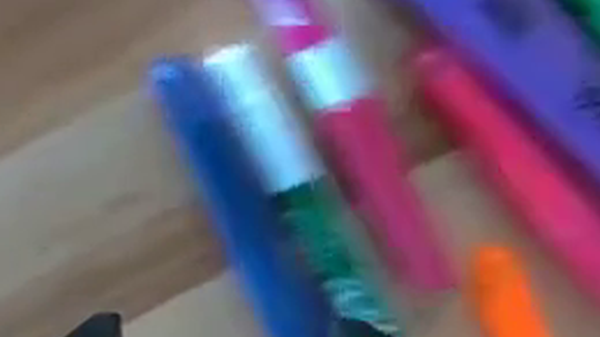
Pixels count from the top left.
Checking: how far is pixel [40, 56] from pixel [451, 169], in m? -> About 0.091 meters apart.
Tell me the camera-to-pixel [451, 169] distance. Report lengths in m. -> Approximately 0.172 meters.
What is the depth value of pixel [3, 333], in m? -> 0.149 meters or so.
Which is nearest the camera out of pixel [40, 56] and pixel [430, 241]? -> Looks like pixel [40, 56].
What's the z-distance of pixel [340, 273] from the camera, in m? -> Its depth is about 0.161 meters.
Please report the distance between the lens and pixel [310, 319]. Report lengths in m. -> Close to 0.162 meters.
